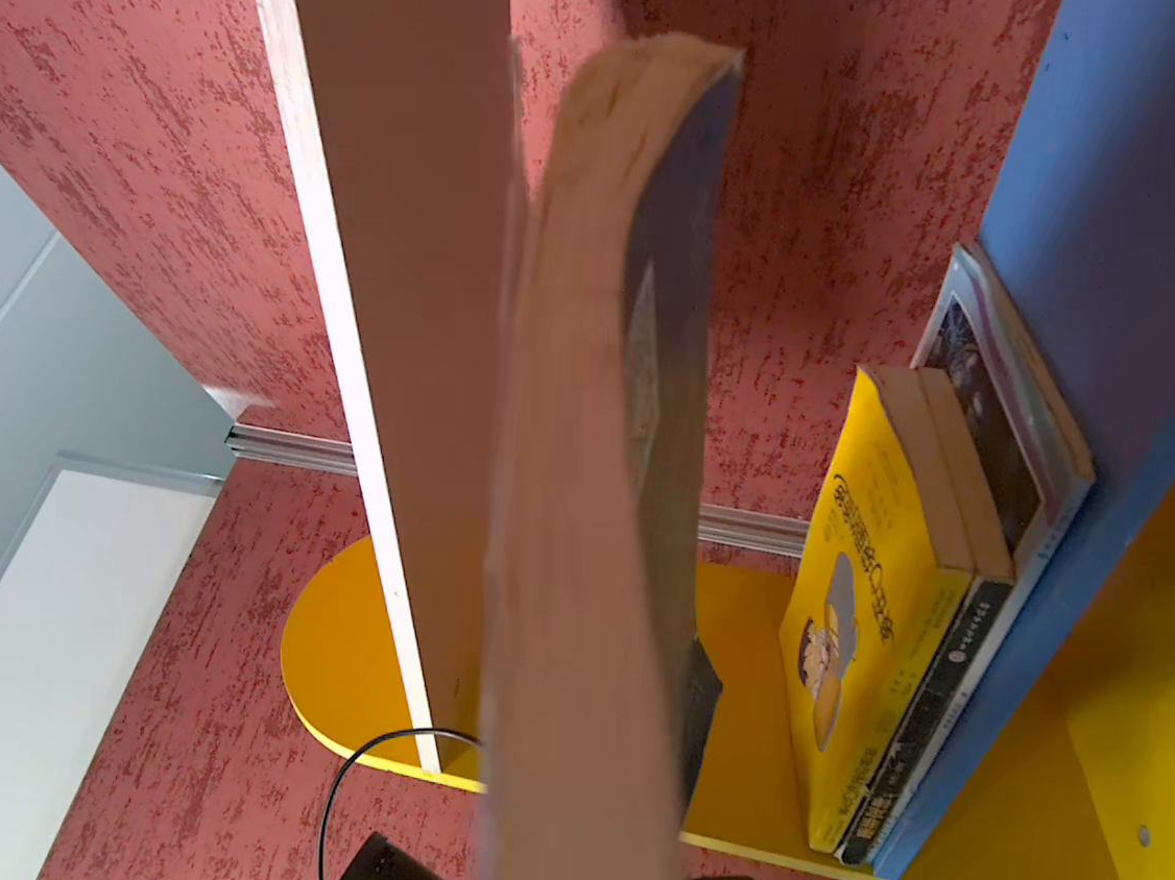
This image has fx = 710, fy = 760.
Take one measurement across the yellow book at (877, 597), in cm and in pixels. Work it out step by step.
True span ≈ 24.2 cm
Edge pixels: (806, 828), (945, 378)
Span in the image = sqrt((945 - 806)^2 + (828 - 378)^2) = 471 px
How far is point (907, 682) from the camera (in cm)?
29.9
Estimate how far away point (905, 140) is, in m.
0.45
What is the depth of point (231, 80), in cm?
51.9
